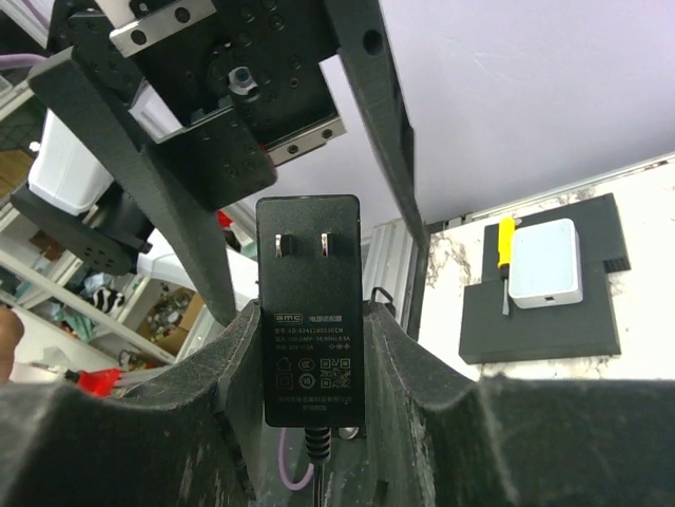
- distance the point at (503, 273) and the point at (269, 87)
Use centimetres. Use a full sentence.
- The distance separating the point at (503, 273) and the point at (269, 87) is roughly 40.1 centimeters.
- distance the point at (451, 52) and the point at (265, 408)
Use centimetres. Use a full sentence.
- The distance separating the point at (451, 52) and the point at (265, 408) is roughly 53.3 centimeters.
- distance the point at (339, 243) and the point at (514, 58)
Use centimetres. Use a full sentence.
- The distance separating the point at (339, 243) and the point at (514, 58) is roughly 49.7 centimeters.
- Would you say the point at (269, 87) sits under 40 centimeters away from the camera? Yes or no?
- Yes
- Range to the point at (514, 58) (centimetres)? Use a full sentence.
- The camera sees the point at (514, 58) at a depth of 50.6 centimeters.
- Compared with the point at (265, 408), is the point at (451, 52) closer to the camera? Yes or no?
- No
